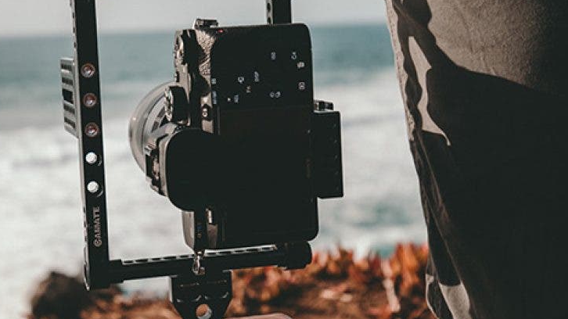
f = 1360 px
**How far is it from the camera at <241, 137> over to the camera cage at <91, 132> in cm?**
8.4 centimeters

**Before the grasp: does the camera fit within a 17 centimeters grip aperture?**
yes

